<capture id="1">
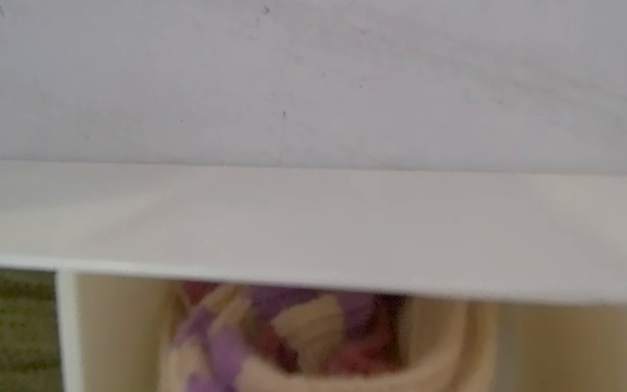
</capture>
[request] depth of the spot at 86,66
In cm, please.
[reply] Approximately 13.5 cm.
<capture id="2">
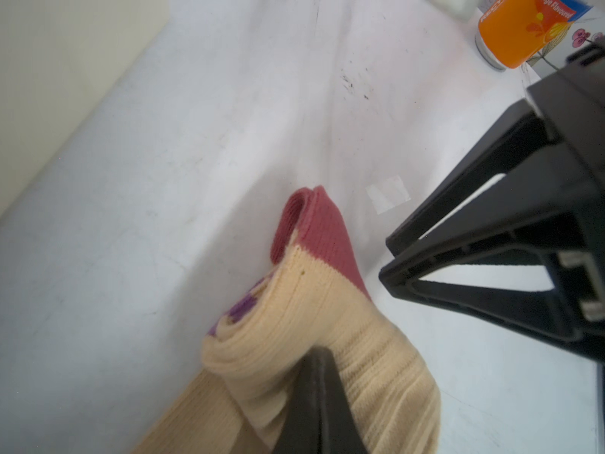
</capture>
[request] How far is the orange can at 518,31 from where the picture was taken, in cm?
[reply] Depth: 22.9 cm.
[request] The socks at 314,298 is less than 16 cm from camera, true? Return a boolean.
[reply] true
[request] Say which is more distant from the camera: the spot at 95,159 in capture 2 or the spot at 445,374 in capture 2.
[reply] The spot at 445,374 in capture 2.
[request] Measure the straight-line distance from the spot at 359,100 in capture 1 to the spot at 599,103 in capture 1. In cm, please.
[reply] Best guess: 5.4 cm.
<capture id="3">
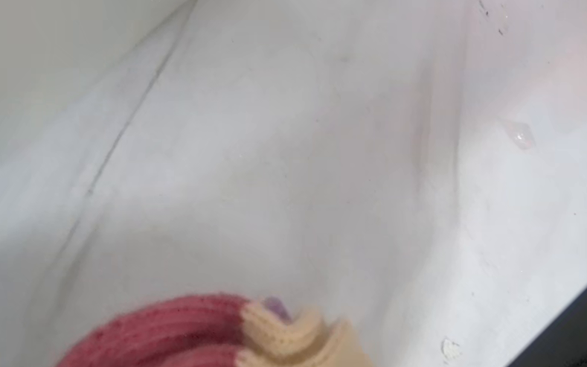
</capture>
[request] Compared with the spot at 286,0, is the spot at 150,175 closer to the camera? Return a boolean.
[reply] true
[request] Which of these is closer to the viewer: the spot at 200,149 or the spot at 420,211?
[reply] The spot at 200,149, I think.
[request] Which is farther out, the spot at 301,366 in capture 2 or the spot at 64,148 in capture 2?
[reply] The spot at 64,148 in capture 2, by depth.
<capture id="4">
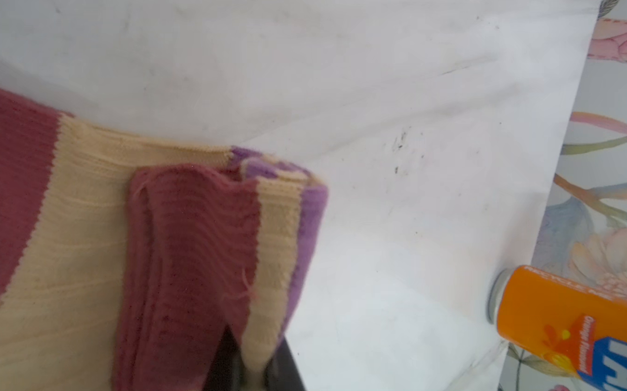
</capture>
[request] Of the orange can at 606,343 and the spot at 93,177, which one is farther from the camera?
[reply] It would be the orange can at 606,343.
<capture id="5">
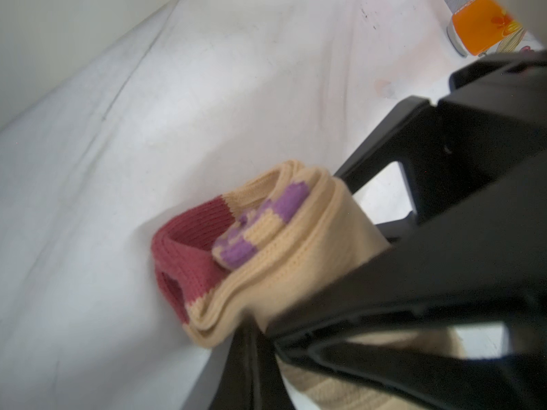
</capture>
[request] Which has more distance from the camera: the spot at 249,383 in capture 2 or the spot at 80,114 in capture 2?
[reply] That's the spot at 80,114 in capture 2.
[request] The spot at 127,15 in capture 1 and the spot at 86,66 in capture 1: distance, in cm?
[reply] Approximately 1.7 cm.
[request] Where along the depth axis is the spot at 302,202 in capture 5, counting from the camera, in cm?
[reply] 7.2 cm.
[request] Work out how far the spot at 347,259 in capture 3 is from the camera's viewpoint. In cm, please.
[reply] Around 16.9 cm.
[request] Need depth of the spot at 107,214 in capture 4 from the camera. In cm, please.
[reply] Depth: 8.6 cm.
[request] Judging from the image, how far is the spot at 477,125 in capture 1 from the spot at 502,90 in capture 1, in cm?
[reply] Around 0.9 cm.
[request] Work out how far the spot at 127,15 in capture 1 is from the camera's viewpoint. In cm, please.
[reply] I'd estimate 13.1 cm.
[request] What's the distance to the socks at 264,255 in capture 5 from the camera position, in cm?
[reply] 6.9 cm, roughly.
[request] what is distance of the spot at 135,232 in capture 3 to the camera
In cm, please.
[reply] Its depth is about 13.3 cm.
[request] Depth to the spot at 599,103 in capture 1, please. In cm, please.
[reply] Its depth is about 11.8 cm.
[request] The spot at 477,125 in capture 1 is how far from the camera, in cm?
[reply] That's 12.3 cm.
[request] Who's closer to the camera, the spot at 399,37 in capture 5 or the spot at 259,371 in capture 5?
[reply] The spot at 259,371 in capture 5, I think.
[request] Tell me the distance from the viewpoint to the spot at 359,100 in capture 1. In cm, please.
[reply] Approximately 12.6 cm.
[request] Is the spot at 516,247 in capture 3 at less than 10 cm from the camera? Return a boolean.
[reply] false
